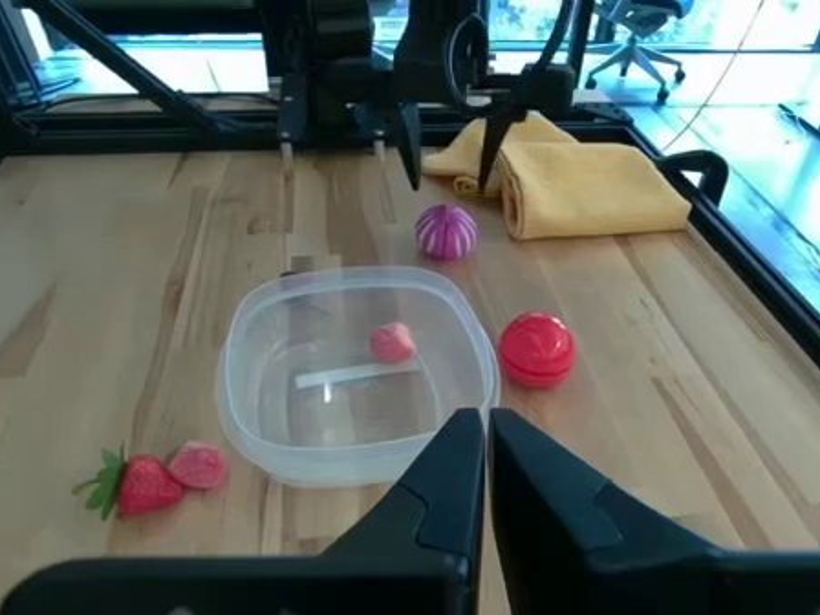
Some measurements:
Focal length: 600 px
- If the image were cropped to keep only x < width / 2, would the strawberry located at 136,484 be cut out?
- No.
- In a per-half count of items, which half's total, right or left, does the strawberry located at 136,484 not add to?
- Right.
